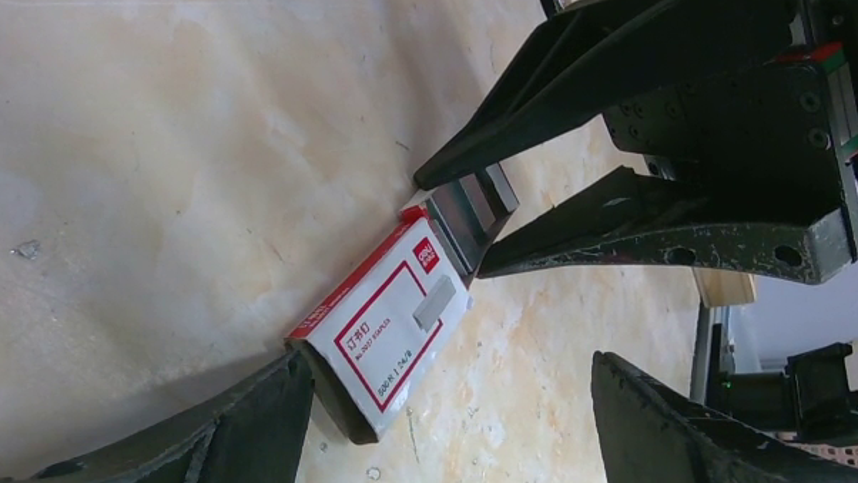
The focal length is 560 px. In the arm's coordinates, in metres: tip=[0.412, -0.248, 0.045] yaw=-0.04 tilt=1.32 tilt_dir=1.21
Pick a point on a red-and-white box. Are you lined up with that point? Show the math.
Red-and-white box: pixel (371, 341)
Going straight down, the gripper lands at: (389, 375)
Offset right in the image ≈ -0.008 m
Offset up in the image ≈ 0.009 m
Image right, in the arm's axes = (cos(yaw), sin(yaw)) = (cos(-0.04), sin(-0.04)) = (0.999, -0.040)
Image up, in the arm's axes = (-sin(yaw), cos(yaw)) = (0.040, 0.999)
Move = offset right · image right + offset up · image up = -0.008 · (0.999, -0.040) + 0.009 · (0.040, 0.999) = (-0.008, 0.009) m
Goal = tip + move = (0.412, -0.248) + (-0.008, 0.009) = (0.404, -0.239) m
Distance to move = √((-0.008)² + 0.009²) = 0.012 m
Lined up (within 0.02 m)? 0.012 < 0.02, so yes
